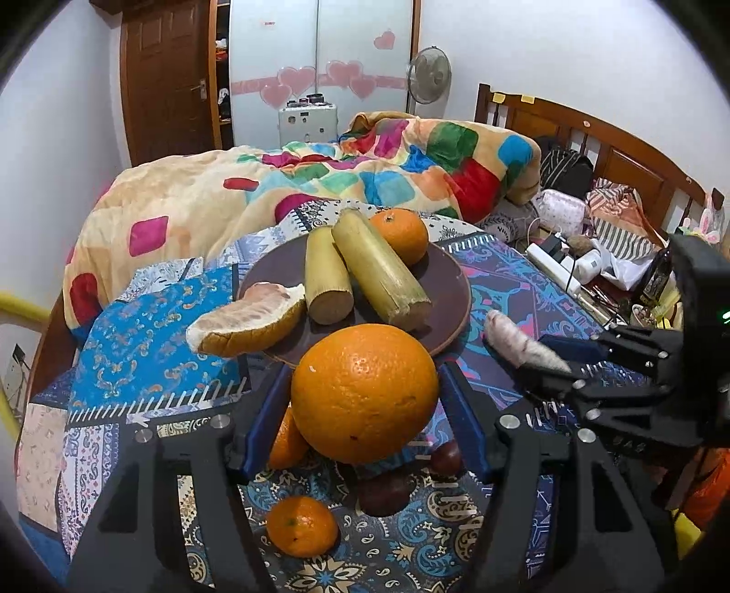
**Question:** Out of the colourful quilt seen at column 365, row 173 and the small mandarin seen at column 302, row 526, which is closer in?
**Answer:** small mandarin

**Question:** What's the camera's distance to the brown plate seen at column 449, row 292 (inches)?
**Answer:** 9.1

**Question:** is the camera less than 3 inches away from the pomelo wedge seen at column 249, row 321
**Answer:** No

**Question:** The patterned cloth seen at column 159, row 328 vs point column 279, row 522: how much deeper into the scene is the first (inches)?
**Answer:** 4.6

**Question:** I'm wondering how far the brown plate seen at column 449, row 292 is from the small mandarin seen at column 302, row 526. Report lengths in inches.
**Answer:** 7.9

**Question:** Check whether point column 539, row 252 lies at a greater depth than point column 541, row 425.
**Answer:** Yes

